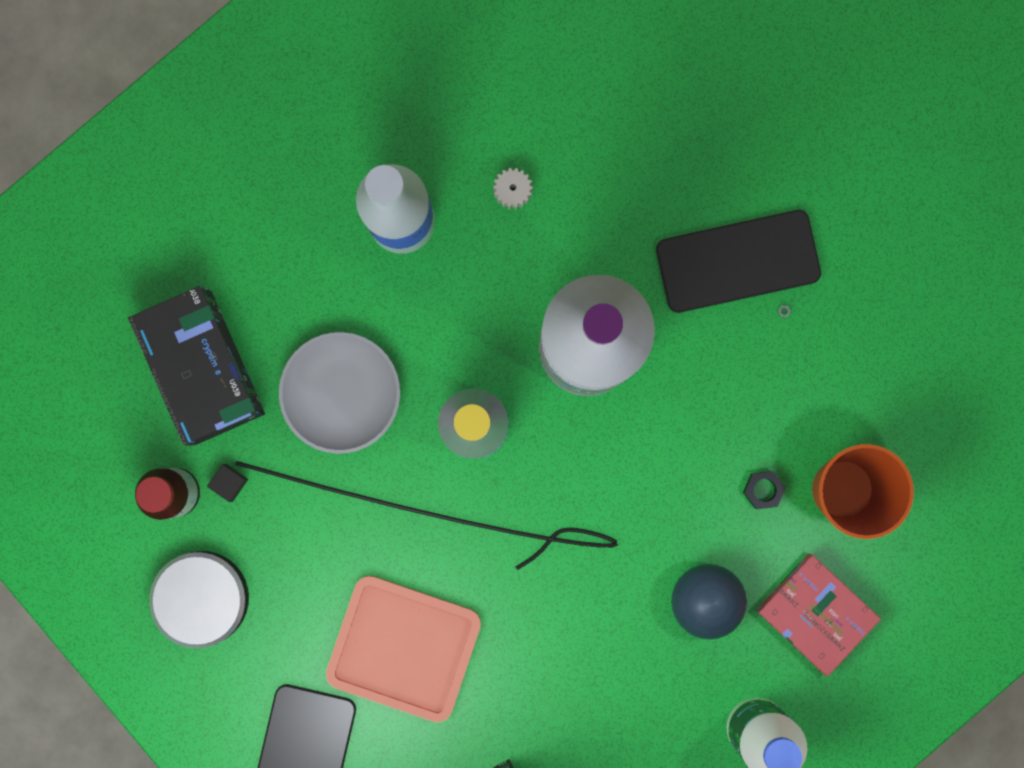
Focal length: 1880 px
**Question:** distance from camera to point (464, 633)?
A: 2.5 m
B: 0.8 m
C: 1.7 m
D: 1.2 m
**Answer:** C

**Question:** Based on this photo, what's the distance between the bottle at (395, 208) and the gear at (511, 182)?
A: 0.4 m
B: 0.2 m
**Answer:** B

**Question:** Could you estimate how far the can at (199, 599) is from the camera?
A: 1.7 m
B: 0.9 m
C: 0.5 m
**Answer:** A

